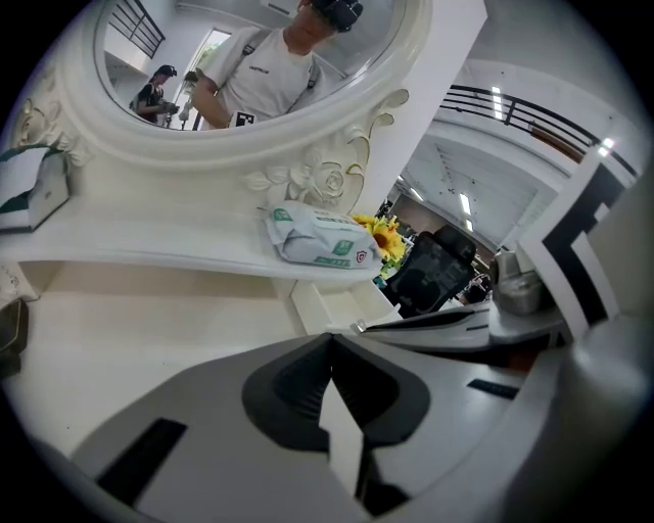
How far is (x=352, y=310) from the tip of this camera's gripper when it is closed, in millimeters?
183

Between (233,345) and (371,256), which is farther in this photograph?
(371,256)

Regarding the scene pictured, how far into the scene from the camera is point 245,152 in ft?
0.511

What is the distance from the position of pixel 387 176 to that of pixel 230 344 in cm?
47.1

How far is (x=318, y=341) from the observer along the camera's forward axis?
94 mm

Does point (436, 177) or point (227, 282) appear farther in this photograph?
point (436, 177)

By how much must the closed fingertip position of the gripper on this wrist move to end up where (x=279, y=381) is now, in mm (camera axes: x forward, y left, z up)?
(-54, 30, 1)

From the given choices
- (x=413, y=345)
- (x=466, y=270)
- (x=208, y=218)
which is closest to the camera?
(x=413, y=345)

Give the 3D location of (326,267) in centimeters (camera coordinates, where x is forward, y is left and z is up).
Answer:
(20.9, 0.5, -0.8)

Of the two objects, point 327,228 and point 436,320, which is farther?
point 327,228

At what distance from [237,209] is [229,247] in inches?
3.65

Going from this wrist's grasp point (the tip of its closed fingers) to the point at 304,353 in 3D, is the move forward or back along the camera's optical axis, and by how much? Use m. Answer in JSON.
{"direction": "back", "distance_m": 0.033}

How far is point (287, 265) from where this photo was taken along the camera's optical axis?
0.176 m

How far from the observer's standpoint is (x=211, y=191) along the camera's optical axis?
0.172 meters

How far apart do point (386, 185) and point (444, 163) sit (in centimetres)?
366.5

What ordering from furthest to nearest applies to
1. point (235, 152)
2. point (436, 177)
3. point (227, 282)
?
point (436, 177) → point (227, 282) → point (235, 152)

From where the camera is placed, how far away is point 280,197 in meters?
0.232

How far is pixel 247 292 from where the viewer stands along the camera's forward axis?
8.76 inches

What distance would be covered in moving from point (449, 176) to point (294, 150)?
14.084ft

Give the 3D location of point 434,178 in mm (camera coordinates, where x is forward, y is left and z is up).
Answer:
(3221, -2679, 2123)

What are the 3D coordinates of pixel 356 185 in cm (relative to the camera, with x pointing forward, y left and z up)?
(28.3, -5.1, 14.9)

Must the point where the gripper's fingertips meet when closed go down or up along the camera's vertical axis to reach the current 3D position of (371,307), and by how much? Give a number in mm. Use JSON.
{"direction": "down", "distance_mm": 36}

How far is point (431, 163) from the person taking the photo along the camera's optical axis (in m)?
2.842

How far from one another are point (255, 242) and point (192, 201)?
0.380 ft

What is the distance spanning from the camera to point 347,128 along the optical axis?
0.197 m

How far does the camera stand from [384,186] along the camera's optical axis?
385mm

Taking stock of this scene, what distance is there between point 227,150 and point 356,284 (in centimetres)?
30.8
